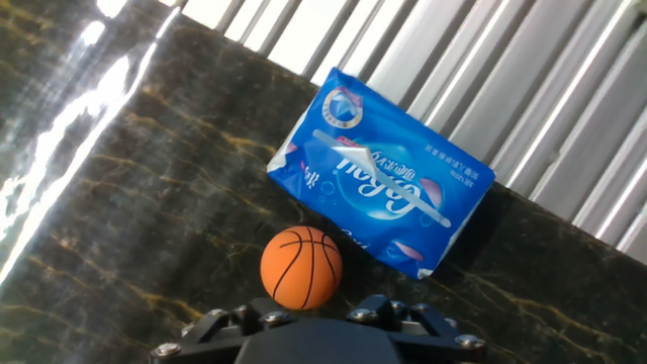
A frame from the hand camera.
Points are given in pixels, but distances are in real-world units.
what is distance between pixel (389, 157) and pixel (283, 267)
4.2 in.
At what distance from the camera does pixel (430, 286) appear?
14.3 in.
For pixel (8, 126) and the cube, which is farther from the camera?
Can't see any cube.
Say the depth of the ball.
12.3 in.
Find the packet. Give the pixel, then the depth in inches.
(382, 186), 12.2 in
